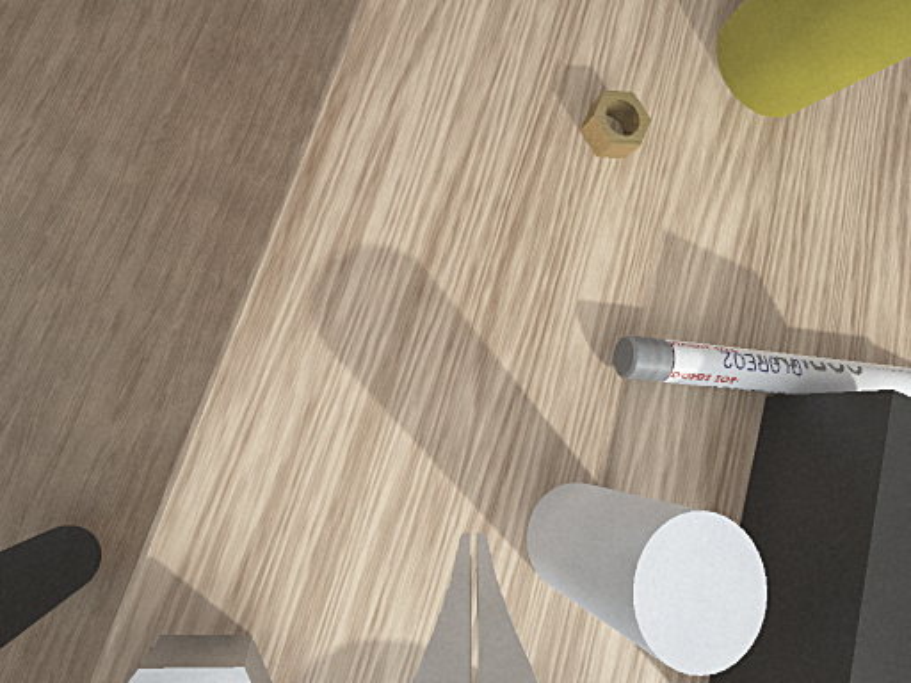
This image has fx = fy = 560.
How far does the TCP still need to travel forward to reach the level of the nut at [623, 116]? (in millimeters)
About 132 mm.
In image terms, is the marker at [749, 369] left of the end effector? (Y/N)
N.
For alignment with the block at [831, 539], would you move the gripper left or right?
Confirmed: right.
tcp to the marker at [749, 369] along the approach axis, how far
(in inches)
3.3 in ahead.
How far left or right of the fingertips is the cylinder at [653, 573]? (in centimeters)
3.8 cm to the right, roughly.
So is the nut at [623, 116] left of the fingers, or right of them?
I'm going with right.
